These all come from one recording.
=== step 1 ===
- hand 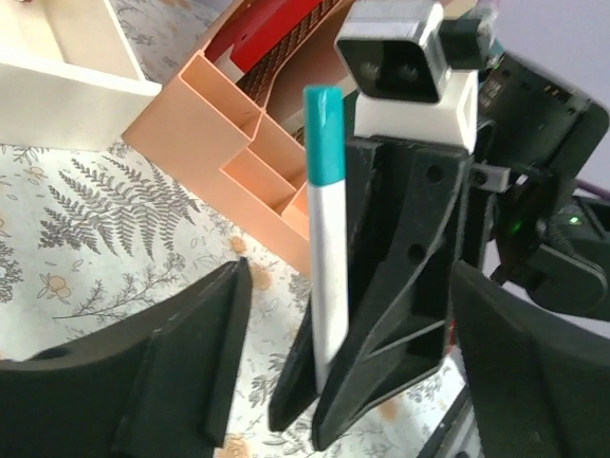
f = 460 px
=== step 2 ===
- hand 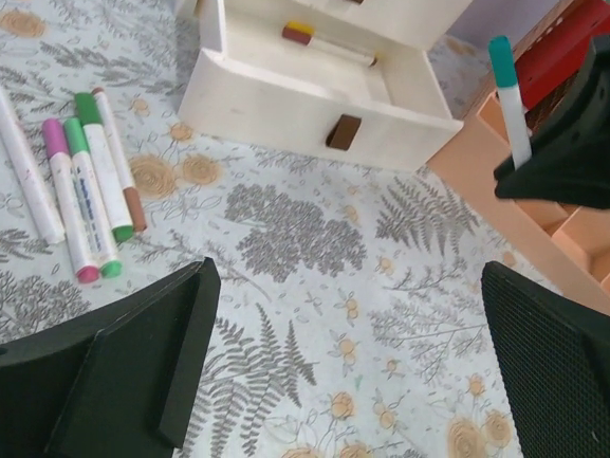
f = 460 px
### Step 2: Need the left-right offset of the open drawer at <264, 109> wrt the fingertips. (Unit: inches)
Left 2.8 in

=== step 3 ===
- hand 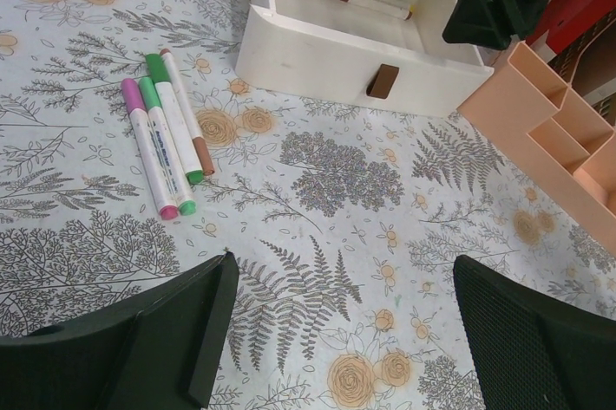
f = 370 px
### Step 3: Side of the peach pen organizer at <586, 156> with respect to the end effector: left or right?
Right

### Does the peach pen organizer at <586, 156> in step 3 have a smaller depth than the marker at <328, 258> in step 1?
No

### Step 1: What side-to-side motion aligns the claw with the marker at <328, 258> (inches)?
Left 0.3 in

